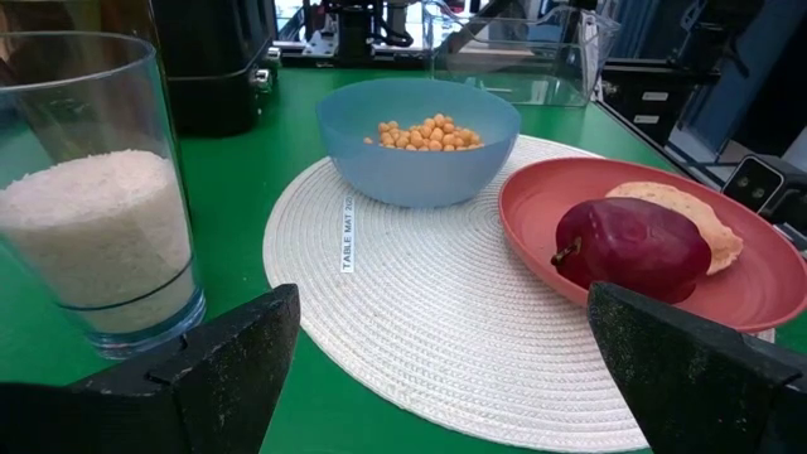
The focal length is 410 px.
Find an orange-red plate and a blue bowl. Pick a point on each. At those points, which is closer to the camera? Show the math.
Orange-red plate: pixel (752, 296), depth ≈ 26.1 cm
Blue bowl: pixel (407, 178), depth ≈ 30.3 cm
Depths: 26.1 < 30.3
Closer: orange-red plate
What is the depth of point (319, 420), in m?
0.199
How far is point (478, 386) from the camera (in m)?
0.216
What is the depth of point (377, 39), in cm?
71.6
